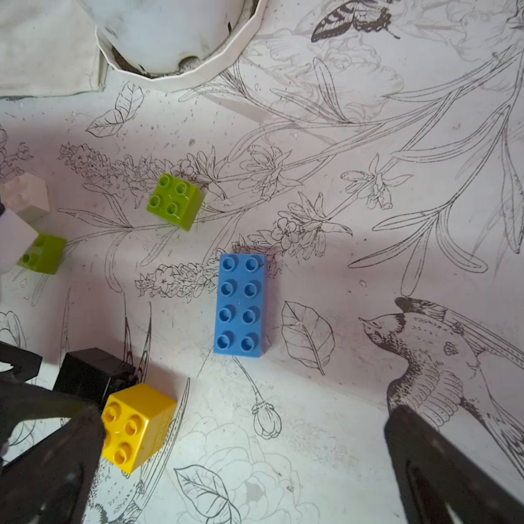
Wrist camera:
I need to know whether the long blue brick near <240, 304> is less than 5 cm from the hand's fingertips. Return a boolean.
false
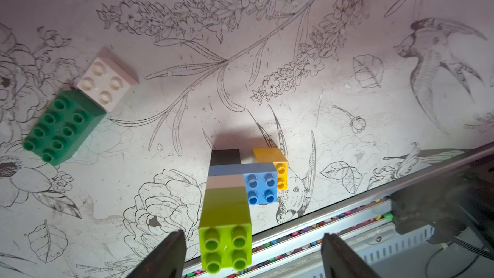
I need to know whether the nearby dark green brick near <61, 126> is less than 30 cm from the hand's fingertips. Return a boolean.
true
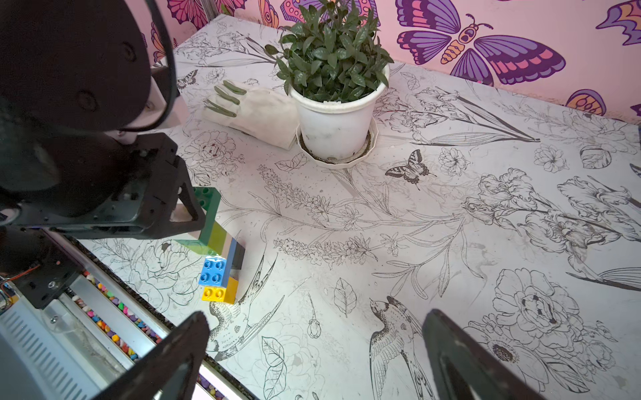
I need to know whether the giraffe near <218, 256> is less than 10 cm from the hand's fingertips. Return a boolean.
false
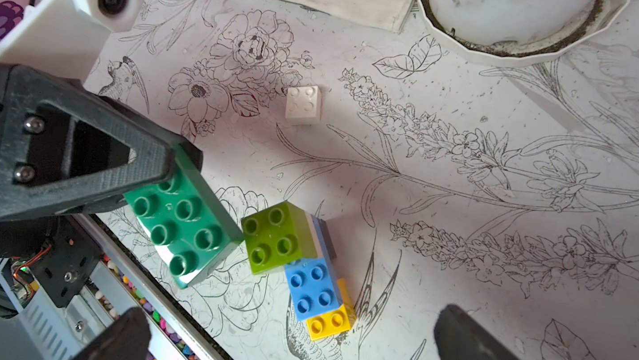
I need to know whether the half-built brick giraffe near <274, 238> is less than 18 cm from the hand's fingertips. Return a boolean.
true
